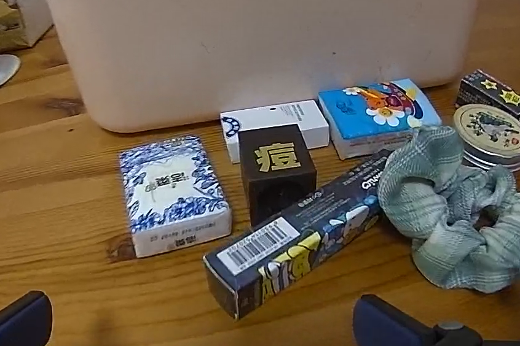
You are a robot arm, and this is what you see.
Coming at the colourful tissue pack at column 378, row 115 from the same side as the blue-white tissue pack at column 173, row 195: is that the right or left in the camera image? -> left
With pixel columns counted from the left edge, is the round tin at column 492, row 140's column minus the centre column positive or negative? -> positive
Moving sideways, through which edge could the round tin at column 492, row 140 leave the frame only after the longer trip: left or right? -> left
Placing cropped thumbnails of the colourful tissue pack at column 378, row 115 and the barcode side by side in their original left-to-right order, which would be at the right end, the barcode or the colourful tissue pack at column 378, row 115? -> the colourful tissue pack
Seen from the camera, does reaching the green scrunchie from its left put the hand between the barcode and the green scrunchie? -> yes
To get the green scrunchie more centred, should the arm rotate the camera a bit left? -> no
